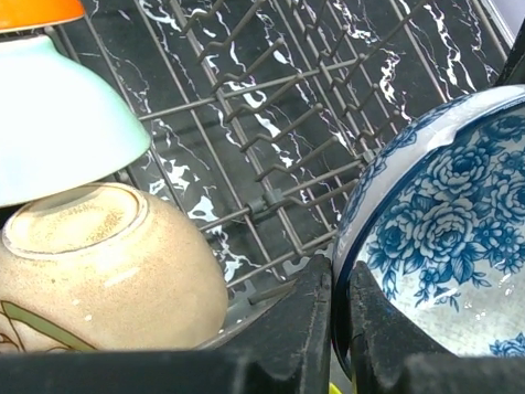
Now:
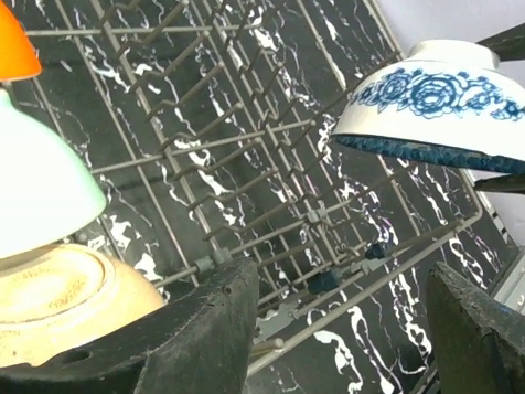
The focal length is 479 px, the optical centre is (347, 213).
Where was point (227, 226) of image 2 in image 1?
[281, 168]
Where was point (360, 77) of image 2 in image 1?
[426, 8]
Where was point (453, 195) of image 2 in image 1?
out of view
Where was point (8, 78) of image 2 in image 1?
[47, 23]
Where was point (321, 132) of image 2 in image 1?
[384, 70]
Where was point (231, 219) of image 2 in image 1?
[288, 161]
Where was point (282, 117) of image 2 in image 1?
[336, 51]
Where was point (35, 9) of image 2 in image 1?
out of view
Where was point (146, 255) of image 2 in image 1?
[204, 197]
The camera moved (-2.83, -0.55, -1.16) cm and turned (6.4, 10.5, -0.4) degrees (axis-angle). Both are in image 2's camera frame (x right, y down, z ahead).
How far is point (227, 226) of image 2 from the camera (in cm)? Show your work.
In image 1: (281, 168)
Lens distortion: small
With the camera's turn undone = (281, 168) rotated by (-6.4, -10.5, 0.4) degrees = (189, 220)
Shift in x = 189 - 227 = -38 px
Pixels from centre = 189 - 347 = -158 px
Depth = (focal length * move right - pixels from centre * move ahead) / shift = (479 * (-2.83) - (-158) * (-1.16)) / (-38) = (-1355.57 - 183.28) / (-38) = -1538.85 / (-38) = 40.5 cm
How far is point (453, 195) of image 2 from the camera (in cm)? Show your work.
In image 1: out of view, so can't triangulate
Depth by eye ≈ 67.8 cm
